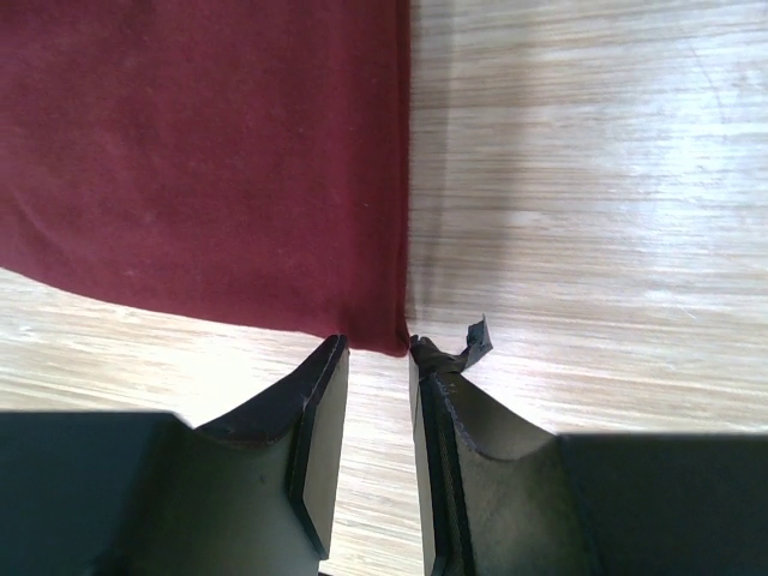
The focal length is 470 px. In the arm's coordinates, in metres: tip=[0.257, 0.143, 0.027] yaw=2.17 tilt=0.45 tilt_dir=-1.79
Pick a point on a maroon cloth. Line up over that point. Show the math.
Maroon cloth: at (204, 153)
Where the gripper would land: (383, 333)
Error right in the picture ≈ -0.056 m
Error up in the picture ≈ 0.054 m
Picture right, in the arm's axes = (cos(yaw), sin(yaw)) = (cos(2.17), sin(2.17)) = (-0.564, 0.826)
Picture up, in the arm's axes = (-sin(yaw), cos(yaw)) = (-0.826, -0.564)
Move = error right × picture right + error up × picture up = -0.056 × (-0.564, 0.826) + 0.054 × (-0.826, -0.564) = (-0.013, -0.077) m
New position = tip + move = (0.257, 0.143) + (-0.013, -0.077) = (0.244, 0.066) m
Distance to move = √((-0.013)² + (-0.077)²) = 0.078 m
Lined up before moving (within 0.02 m)? 0.078 ≥ 0.02, so no
